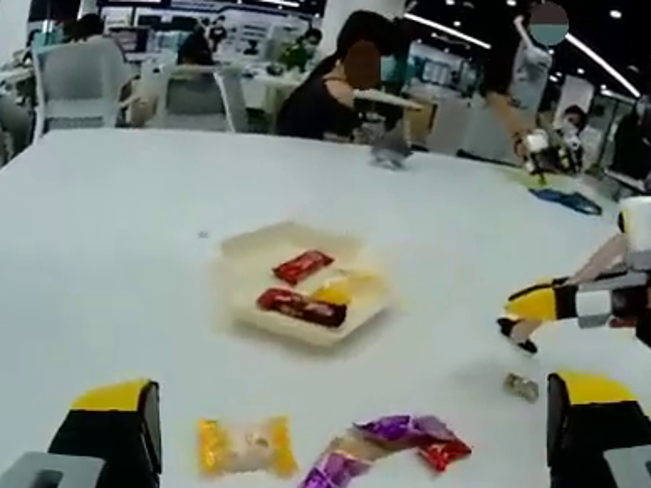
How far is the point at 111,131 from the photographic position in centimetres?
83.8

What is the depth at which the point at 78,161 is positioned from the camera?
62.9cm

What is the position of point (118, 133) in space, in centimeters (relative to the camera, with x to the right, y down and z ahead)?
(-58.3, -29.3, 83.5)

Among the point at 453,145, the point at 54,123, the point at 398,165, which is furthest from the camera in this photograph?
the point at 453,145

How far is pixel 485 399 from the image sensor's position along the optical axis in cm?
31.2

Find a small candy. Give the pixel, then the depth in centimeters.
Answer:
(522, 386), 32.5 centimeters

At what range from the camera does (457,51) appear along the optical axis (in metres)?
4.717

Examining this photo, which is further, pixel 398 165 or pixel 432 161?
pixel 432 161

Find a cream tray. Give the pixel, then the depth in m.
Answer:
(245, 250), 0.450 m

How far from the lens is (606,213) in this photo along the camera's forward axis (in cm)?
109.8

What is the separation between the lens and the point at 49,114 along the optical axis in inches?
51.82

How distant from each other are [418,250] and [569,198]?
92.3cm

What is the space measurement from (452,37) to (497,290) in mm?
5605

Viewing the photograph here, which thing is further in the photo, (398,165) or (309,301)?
(398,165)

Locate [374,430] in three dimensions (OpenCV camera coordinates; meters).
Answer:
(0.038, 0.152, 0.259)

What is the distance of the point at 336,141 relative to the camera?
1.105m

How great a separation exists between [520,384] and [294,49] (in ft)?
10.413

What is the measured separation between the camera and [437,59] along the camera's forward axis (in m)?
4.828

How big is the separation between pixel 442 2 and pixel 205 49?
4.801 meters
